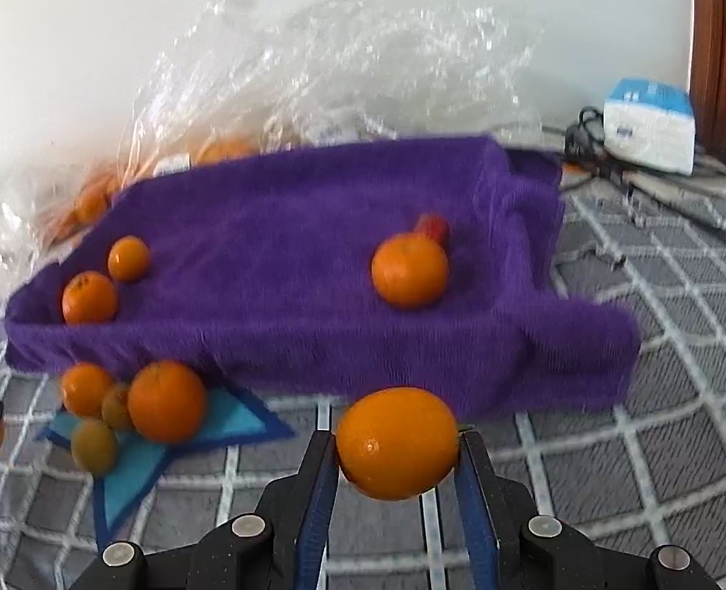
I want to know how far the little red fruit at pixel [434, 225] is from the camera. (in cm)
24.9 centimeters.
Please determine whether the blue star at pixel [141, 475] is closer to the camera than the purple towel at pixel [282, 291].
Yep.
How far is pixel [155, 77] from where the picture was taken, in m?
0.397 meters.
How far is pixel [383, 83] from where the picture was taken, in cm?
38.7 centimeters.
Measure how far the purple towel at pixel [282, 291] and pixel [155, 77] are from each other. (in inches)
13.0 inches.
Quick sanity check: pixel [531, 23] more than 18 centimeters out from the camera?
Yep.
